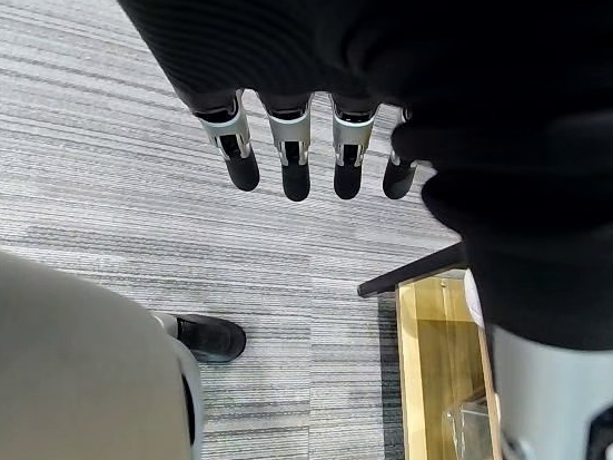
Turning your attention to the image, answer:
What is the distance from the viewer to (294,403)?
569 millimetres

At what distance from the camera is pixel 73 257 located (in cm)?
53.8

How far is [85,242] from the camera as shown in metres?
0.551

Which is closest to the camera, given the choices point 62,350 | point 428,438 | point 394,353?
point 62,350

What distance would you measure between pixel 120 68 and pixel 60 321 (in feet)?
2.210

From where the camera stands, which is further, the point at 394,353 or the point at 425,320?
the point at 394,353

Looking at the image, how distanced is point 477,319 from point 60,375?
15.69 inches

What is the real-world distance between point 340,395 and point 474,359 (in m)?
0.247

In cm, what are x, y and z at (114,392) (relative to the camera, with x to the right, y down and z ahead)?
(-8.4, 7.1, 14.8)

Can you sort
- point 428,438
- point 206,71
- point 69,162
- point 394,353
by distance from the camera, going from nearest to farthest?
point 206,71 → point 428,438 → point 69,162 → point 394,353

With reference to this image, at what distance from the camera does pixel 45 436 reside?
111 millimetres

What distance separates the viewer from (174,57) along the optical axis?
8.8cm

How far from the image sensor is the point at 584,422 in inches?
2.26

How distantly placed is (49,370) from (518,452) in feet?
0.475

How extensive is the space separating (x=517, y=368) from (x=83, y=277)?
1.976 feet

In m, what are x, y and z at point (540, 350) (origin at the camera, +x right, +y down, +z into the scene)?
(0.040, 0.021, 0.057)

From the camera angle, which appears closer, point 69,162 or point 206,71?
point 206,71

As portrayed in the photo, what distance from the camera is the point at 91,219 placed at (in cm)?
56.6

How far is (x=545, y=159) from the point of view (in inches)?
1.89

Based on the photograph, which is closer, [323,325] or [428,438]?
[428,438]

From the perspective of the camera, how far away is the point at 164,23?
7.7cm

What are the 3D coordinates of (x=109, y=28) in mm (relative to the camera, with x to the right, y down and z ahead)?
(-363, -369, 694)

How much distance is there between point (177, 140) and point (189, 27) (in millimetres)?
633
